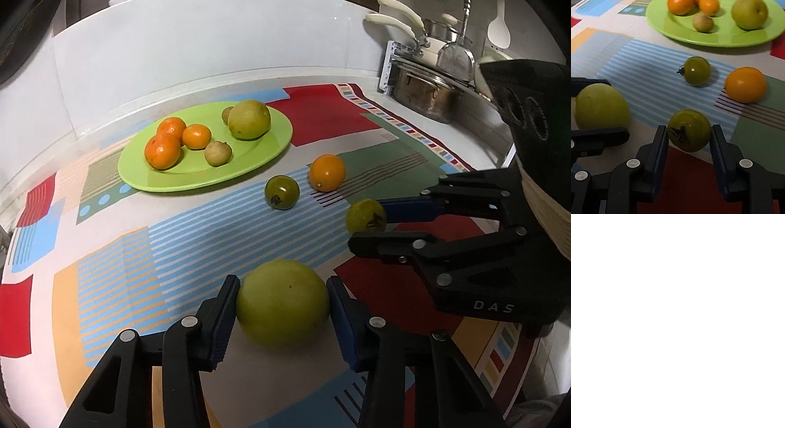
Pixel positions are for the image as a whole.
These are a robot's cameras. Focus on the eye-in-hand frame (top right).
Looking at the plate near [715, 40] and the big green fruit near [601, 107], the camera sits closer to the big green fruit.
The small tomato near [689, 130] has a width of 2.8 cm.
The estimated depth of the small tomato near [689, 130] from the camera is 10.2 cm.
